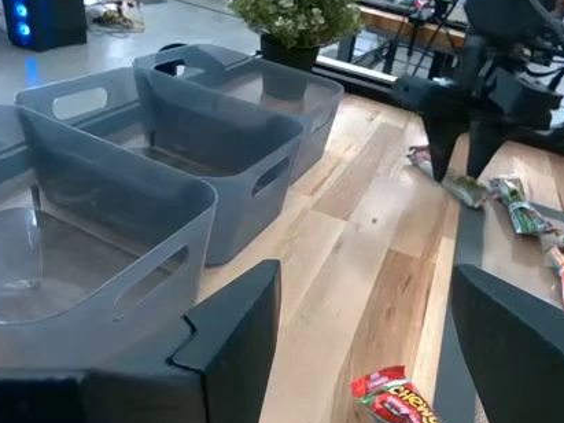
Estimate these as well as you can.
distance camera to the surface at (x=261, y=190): 34.7 centimeters
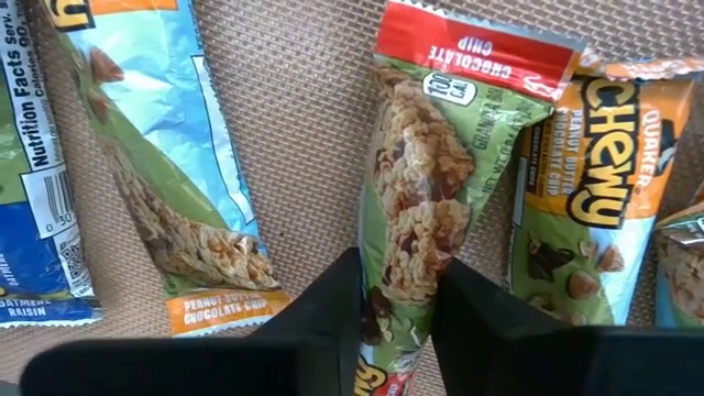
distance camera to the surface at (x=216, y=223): 9.5 centimeters
